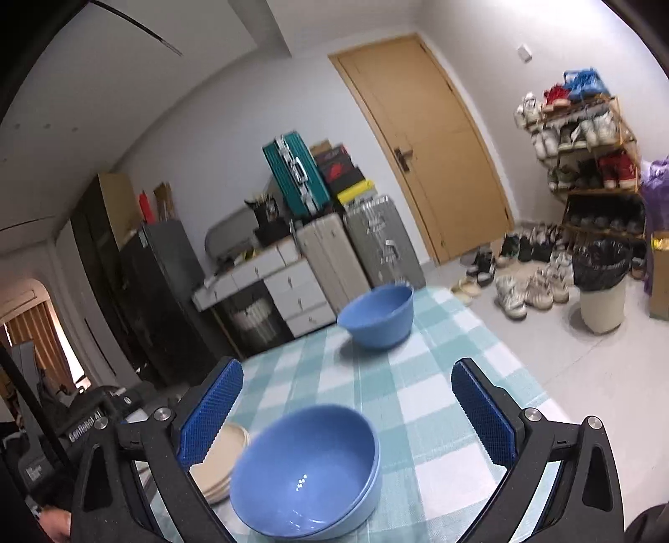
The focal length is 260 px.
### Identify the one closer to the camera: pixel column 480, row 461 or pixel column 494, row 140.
pixel column 480, row 461

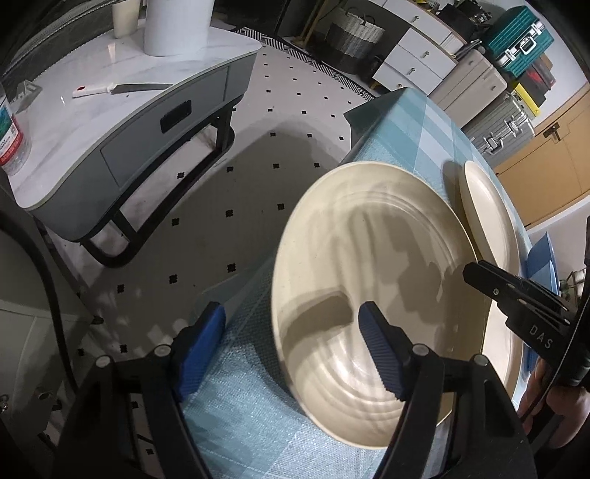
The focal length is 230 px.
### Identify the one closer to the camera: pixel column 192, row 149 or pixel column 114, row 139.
pixel column 114, row 139

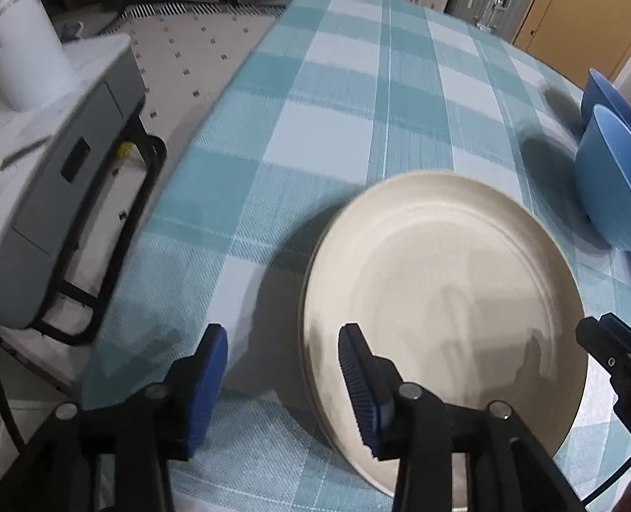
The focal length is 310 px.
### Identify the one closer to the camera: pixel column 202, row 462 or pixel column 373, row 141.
pixel column 202, row 462

